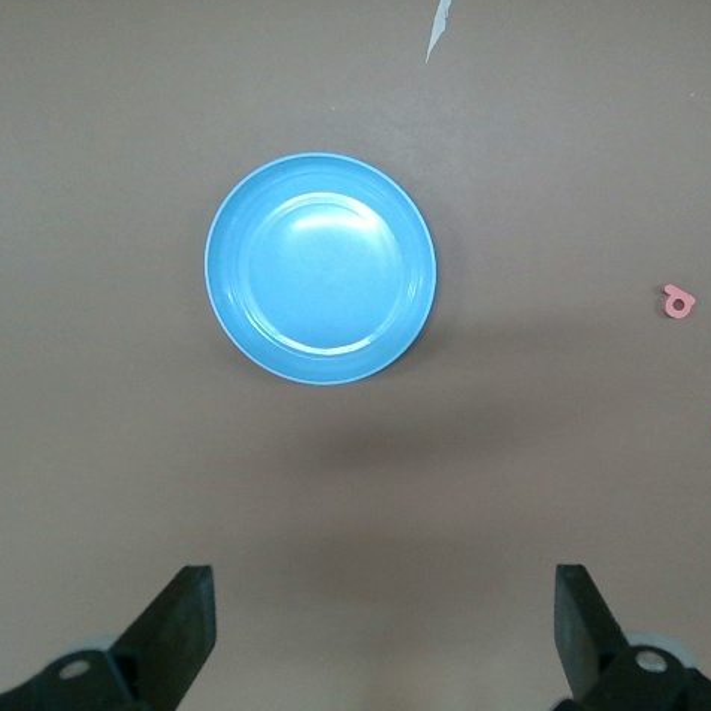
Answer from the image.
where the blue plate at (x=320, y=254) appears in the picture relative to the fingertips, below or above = above
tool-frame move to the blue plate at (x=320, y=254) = left: 8.1 cm, then up: 12.3 cm, then forward: 36.1 cm
